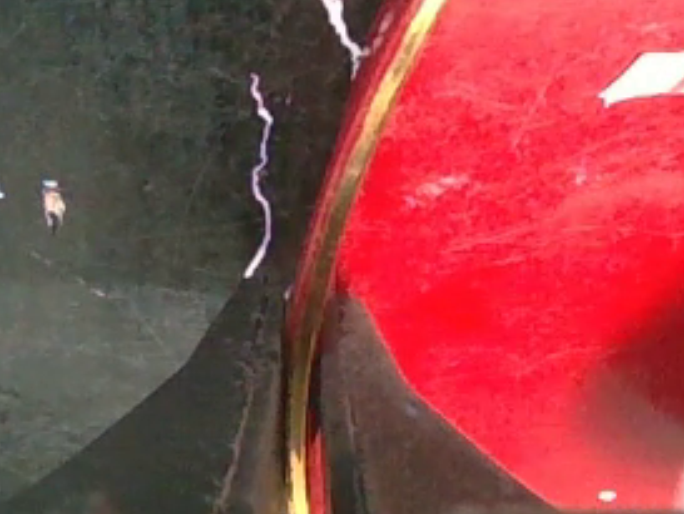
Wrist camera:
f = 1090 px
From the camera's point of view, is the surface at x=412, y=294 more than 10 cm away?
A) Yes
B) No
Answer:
A) Yes
